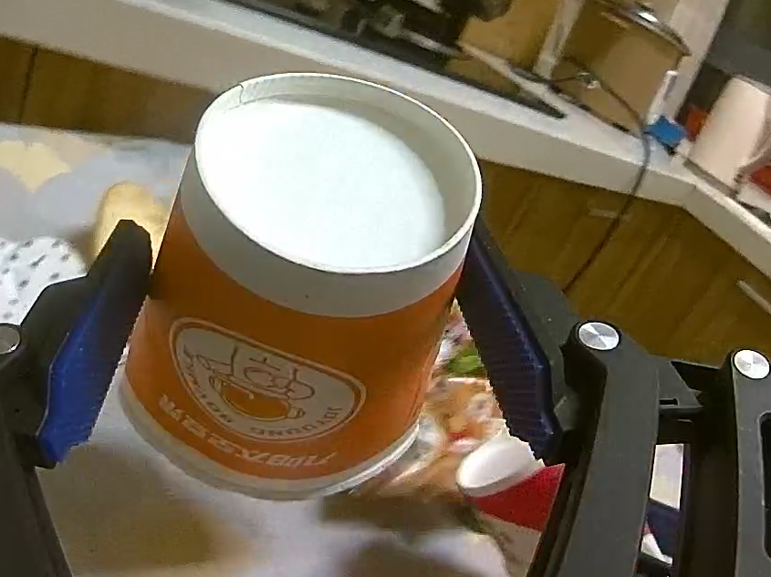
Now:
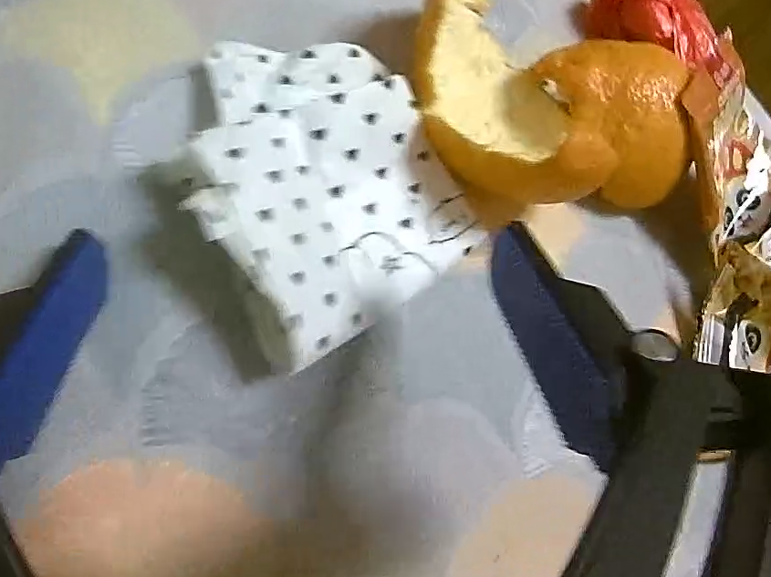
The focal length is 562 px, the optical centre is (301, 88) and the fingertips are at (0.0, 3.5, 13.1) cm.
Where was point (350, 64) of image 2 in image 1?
[52, 250]
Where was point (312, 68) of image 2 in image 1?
[29, 251]
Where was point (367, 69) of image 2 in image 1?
[60, 253]
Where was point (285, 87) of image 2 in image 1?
[11, 261]
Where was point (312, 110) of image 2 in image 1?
[21, 270]
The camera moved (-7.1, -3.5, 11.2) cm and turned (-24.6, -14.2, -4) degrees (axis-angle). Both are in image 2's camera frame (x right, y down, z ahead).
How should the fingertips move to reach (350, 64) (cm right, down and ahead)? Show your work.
Match in image 1: (52, 250)
Lens distortion: too large to triangulate
Depth by eye ≈ 16.4 cm
Right of the camera = (x - centre x) * depth / focal length = (350 - 301) * 16.4 / 562 = 1.4 cm
Down from the camera = (y - centre y) * depth / focal length = (64 - 88) * 16.4 / 562 = -0.7 cm
Offset = (right, down, depth) - fingertips = (1.4, -0.7, 16.4) - (0.0, 3.5, 13.1) = (1.4, -4.2, 3.3) cm
Would closing now pinch that exact spot? no
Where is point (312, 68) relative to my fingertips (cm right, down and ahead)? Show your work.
Match in image 1: (29, 251)
Lens distortion: too large to triangulate
Depth by eye ≈ 16.2 cm
Right of the camera = (x - centre x) * depth / focal length = (312 - 301) * 16.2 / 562 = 0.3 cm
Down from the camera = (y - centre y) * depth / focal length = (68 - 88) * 16.2 / 562 = -0.6 cm
Offset = (right, down, depth) - fingertips = (0.3, -0.6, 16.2) - (0.0, 3.5, 13.1) = (0.3, -4.1, 3.1) cm
Would closing now pinch that exact spot? no
